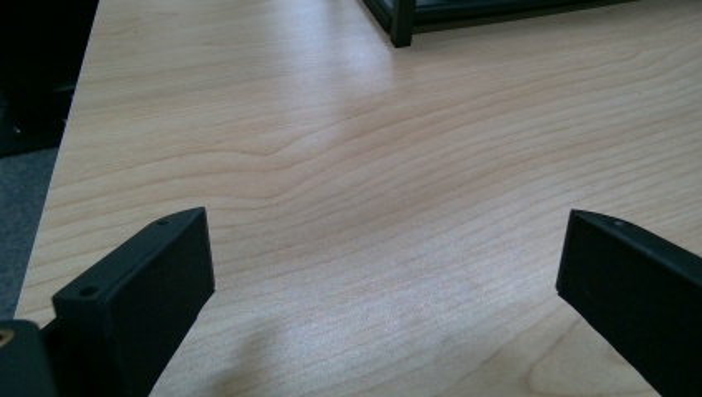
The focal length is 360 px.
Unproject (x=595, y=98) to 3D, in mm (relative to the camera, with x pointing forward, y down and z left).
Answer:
(182, -51, -125)

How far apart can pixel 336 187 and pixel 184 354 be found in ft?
0.259

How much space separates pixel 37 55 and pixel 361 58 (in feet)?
3.945

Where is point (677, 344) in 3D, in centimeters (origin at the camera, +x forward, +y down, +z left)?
(6.1, 2.5, -5.6)

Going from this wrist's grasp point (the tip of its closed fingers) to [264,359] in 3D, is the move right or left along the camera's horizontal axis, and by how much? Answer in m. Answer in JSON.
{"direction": "left", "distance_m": 0.035}

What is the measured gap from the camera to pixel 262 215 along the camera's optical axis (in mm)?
139

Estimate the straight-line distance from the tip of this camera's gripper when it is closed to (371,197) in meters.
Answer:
0.031

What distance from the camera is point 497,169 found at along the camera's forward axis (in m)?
0.153

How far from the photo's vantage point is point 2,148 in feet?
3.268

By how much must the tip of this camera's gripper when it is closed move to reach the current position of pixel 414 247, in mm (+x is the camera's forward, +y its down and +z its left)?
(16, 10, -13)

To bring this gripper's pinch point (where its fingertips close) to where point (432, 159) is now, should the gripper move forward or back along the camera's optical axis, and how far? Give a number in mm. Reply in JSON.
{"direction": "forward", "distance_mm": 43}

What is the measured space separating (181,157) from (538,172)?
15.5cm

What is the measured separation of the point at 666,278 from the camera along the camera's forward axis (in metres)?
0.062

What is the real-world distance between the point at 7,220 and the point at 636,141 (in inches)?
47.27

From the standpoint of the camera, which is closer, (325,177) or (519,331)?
(519,331)

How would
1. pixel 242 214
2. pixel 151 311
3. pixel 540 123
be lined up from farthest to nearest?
pixel 540 123, pixel 242 214, pixel 151 311

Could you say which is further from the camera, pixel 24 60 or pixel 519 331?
pixel 24 60

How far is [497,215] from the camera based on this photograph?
5.42 inches

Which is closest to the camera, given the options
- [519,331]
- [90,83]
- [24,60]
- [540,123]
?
[519,331]

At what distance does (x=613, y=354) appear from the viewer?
106mm

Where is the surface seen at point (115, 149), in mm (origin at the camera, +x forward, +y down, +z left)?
(163, -22, 108)

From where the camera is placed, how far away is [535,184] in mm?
147

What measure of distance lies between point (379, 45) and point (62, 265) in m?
0.190

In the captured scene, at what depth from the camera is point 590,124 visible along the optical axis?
17.0cm

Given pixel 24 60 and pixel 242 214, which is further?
pixel 24 60

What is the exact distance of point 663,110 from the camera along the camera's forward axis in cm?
17.6

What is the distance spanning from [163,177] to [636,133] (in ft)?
0.702
